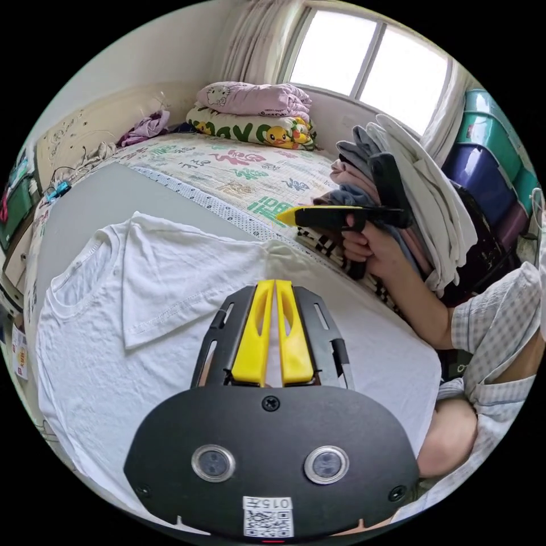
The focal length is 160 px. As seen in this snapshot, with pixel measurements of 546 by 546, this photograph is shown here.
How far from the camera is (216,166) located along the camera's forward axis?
1.468 ft

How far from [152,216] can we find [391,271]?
43.6 centimetres

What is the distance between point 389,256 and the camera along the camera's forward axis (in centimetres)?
19.2

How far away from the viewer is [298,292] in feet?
0.351

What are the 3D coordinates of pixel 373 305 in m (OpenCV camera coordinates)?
(0.150, 0.042, 0.217)

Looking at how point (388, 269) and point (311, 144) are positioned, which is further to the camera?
point (311, 144)

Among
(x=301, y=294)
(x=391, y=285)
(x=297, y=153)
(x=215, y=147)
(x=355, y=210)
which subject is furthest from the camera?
(x=297, y=153)

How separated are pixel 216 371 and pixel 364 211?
0.677 feet

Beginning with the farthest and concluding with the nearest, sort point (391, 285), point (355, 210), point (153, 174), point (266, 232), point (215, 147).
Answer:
point (215, 147) → point (153, 174) → point (266, 232) → point (391, 285) → point (355, 210)

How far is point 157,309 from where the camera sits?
15.4 cm

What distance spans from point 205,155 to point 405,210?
739mm

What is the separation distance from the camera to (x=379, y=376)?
0.161 meters

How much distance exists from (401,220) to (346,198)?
0.086 meters

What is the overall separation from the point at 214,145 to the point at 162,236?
2.642 ft

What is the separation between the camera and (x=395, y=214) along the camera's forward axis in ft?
0.515

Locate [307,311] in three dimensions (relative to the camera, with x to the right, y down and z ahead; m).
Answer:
(0.018, 0.020, 0.091)

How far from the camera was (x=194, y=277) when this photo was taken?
7.48 inches

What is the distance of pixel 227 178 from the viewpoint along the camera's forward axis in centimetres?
39.4

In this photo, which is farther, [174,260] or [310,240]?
[310,240]

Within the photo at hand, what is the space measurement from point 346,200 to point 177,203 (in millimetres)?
327

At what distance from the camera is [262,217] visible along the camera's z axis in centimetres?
30.4

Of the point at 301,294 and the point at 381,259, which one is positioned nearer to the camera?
the point at 301,294

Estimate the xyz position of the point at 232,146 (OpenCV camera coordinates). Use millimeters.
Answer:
(-241, -729, 687)
